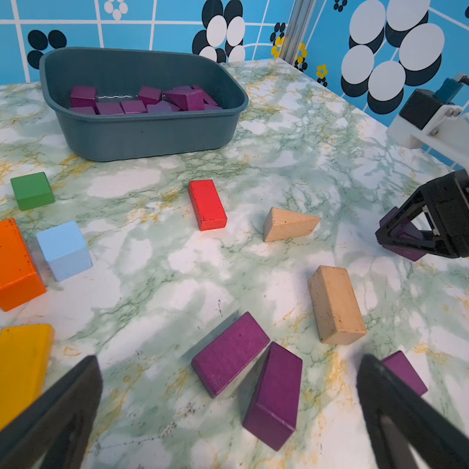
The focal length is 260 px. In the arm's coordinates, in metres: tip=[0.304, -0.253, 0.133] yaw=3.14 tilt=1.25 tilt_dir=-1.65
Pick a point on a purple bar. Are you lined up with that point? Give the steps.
Purple bar: pixel (220, 362)
Spot straight below the gripper: (187, 426)
Error right in the picture ≈ 0.020 m
Error up in the picture ≈ 0.035 m
Picture right, in the arm's axes = (cos(yaw), sin(yaw)) = (cos(3.14), sin(3.14)) = (-1.000, 0.002)
Picture up, in the arm's axes = (-sin(yaw), cos(yaw)) = (-0.002, -1.000)
Move = error right × picture right + error up × picture up = 0.020 × (-1.000, 0.002) + 0.035 × (-0.002, -1.000) = (-0.020, -0.035) m
Target = tip + move = (0.304, -0.253) + (-0.020, -0.035) = (0.284, -0.288) m
Distance to move = √((-0.020)² + (-0.035)²) = 0.040 m
Lined up (within 0.02 m)? 0.040 ≥ 0.02, so no
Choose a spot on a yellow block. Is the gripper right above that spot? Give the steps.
Yellow block: pixel (14, 380)
Spot straight below the gripper: (187, 426)
Error right in the picture ≈ -0.112 m
Error up in the picture ≈ 0.017 m
Picture right, in the arm's axes = (cos(yaw), sin(yaw)) = (cos(3.14), sin(3.14)) = (-1.000, 0.002)
Picture up, in the arm's axes = (-sin(yaw), cos(yaw)) = (-0.002, -1.000)
Move = error right × picture right + error up × picture up = -0.112 × (-1.000, 0.002) + 0.017 × (-0.002, -1.000) = (0.112, -0.017) m
Target = tip + move = (0.304, -0.253) + (0.112, -0.017) = (0.416, -0.270) m
Distance to move = √(0.112² + (-0.017)²) = 0.113 m
Lined up (within 0.02 m)? 0.113 ≥ 0.02, so no
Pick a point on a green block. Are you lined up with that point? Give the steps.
Green block: pixel (33, 191)
Spot straight below the gripper: (187, 426)
Error right in the picture ≈ -0.169 m
Error up in the picture ≈ 0.167 m
Picture right, in the arm's axes = (cos(yaw), sin(yaw)) = (cos(3.14), sin(3.14)) = (-1.000, 0.002)
Picture up, in the arm's axes = (-sin(yaw), cos(yaw)) = (-0.002, -1.000)
Move = error right × picture right + error up × picture up = -0.169 × (-1.000, 0.002) + 0.167 × (-0.002, -1.000) = (0.169, -0.167) m
Target = tip + move = (0.304, -0.253) + (0.169, -0.167) = (0.473, -0.420) m
Distance to move = √(0.169² + (-0.167)²) = 0.238 m
Lined up (within 0.02 m)? 0.238 ≥ 0.02, so no
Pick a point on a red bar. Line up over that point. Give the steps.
Red bar: pixel (202, 191)
Spot straight below the gripper: (187, 426)
Error right in the picture ≈ -0.004 m
Error up in the picture ≈ 0.206 m
Picture right, in the arm's axes = (cos(yaw), sin(yaw)) = (cos(3.14), sin(3.14)) = (-1.000, 0.002)
Picture up, in the arm's axes = (-sin(yaw), cos(yaw)) = (-0.002, -1.000)
Move = error right × picture right + error up × picture up = -0.004 × (-1.000, 0.002) + 0.206 × (-0.002, -1.000) = (0.004, -0.206) m
Target = tip + move = (0.304, -0.253) + (0.004, -0.206) = (0.308, -0.459) m
Distance to move = √(0.004² + (-0.206)²) = 0.206 m
Lined up already (within 0.02 m)? 0.206 ≥ 0.02, so no
